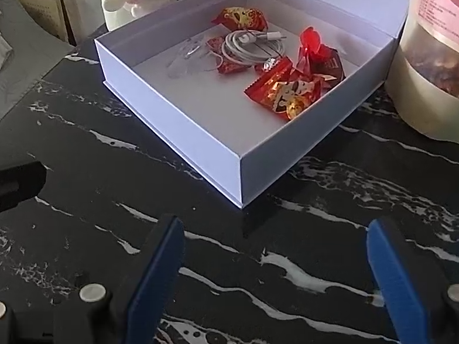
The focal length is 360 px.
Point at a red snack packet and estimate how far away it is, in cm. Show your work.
Pixel: (236, 17)
Edges: (213, 19), (265, 19)
Apparent size = 265 − 213 = 52 px
True size ≈ 6.4 cm
Depth = focal length × true size ÷ apparent size = 360 × 6.4 ÷ 52 = 44.3 cm
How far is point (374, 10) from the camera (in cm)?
36.3
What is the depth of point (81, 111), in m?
0.342
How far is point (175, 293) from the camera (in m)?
0.223
